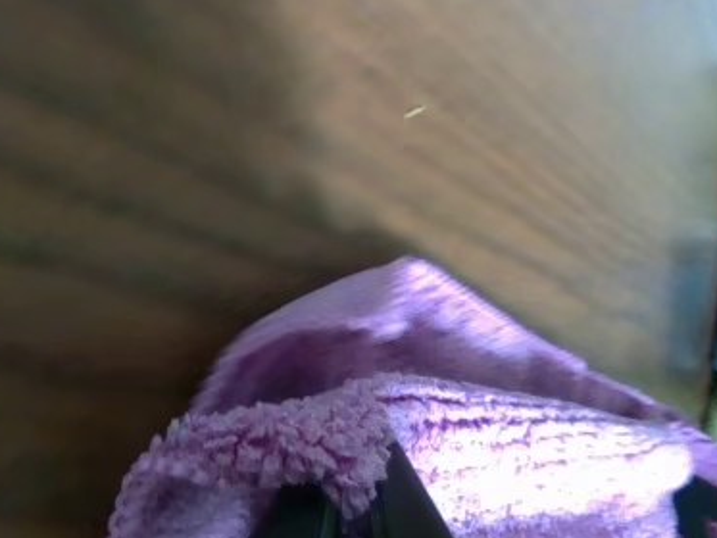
[request] Depth to pixel (710, 193), please. (in metres) Just the number.
[reply] 0.396
[request] Can you estimate how far pixel (710, 193) is from pixel (535, 173) (metres)? Just the number.
[reply] 0.265
[request] Looking at this photo, what's the depth of pixel (27, 329) (metres)? Just the number.
[reply] 0.080
[request] What's the depth of pixel (594, 396) in this frame (metres)? Just the number.
[reply] 0.222
[request] distance from pixel (594, 396) to pixel (227, 12) (metres)? Just the number.
[reply] 0.184
